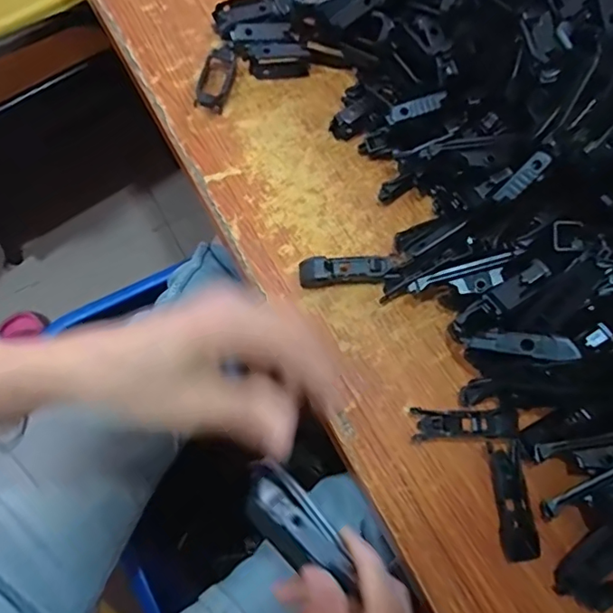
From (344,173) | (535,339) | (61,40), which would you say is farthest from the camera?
(61,40)

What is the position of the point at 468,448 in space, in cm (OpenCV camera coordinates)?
(10.4, 9.1, 33.7)

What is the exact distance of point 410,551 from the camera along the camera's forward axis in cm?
31.7

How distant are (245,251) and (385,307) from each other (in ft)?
0.34

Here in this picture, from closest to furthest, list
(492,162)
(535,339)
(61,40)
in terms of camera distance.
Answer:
(535,339) → (492,162) → (61,40)

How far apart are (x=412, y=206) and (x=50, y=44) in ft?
1.69

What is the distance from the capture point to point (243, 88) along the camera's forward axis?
400 millimetres

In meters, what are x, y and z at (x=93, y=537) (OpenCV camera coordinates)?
(-0.175, 0.190, 0.432)

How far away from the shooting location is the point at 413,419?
1.112 ft

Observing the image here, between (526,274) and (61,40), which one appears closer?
(526,274)

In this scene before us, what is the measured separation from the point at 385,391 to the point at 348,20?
0.865 ft

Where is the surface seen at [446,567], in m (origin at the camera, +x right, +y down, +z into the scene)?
(0.084, 0.157, 0.315)

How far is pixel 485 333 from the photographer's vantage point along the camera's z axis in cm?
32.5

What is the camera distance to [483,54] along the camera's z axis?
35.7 centimetres

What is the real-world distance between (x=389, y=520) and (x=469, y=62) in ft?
1.01

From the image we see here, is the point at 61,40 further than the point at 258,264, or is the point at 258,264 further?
the point at 61,40

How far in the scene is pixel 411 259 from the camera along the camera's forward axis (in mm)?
354

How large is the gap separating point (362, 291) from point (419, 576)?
0.18 meters

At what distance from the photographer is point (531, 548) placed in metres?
0.32

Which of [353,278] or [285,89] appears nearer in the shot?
[353,278]

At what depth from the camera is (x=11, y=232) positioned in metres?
0.93

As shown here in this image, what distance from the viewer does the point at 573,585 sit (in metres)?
0.31

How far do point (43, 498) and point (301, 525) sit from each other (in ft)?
0.88
